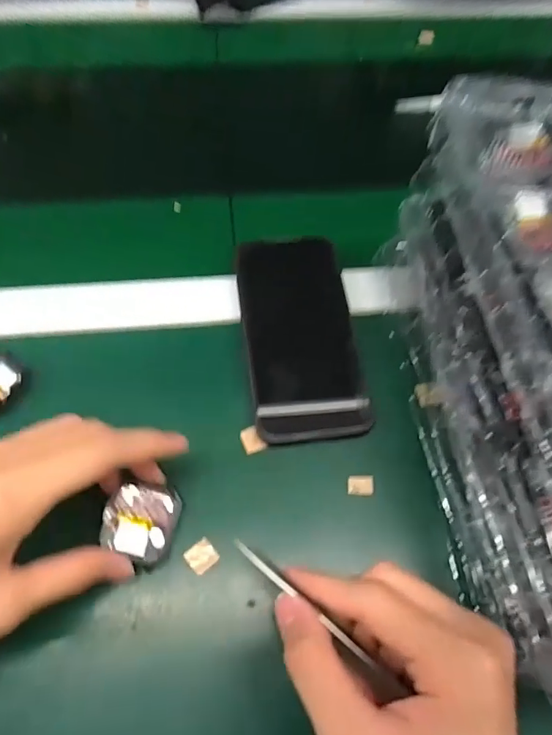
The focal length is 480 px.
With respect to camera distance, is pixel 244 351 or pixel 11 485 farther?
pixel 244 351

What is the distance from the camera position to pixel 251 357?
1.077ft

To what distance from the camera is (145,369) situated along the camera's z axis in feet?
1.07

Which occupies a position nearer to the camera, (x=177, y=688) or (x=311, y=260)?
(x=177, y=688)

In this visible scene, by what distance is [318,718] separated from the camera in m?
0.20

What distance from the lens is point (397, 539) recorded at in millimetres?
287

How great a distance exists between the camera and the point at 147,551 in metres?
0.27

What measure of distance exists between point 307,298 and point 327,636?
22.1 cm

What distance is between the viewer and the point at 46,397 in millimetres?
312

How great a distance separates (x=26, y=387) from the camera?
31.5 centimetres

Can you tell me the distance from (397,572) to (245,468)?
0.11 metres

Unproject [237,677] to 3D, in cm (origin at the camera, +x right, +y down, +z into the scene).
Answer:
(-2.1, 16.5, 25.6)

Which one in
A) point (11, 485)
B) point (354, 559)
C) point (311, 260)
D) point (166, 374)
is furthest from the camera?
point (311, 260)

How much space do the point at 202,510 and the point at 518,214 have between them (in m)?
0.24

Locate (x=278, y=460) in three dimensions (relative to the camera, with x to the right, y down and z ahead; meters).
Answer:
(0.001, 0.060, 0.308)

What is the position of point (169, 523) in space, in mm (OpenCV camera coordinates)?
(-61, 89, 276)

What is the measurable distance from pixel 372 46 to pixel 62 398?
584 millimetres

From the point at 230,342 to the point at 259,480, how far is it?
0.10 metres

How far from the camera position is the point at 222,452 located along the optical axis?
308 millimetres

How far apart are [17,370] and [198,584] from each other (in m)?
0.18

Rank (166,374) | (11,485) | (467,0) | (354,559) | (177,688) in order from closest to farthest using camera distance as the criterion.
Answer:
(11,485), (177,688), (354,559), (166,374), (467,0)

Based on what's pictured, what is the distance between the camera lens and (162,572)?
0.27 meters
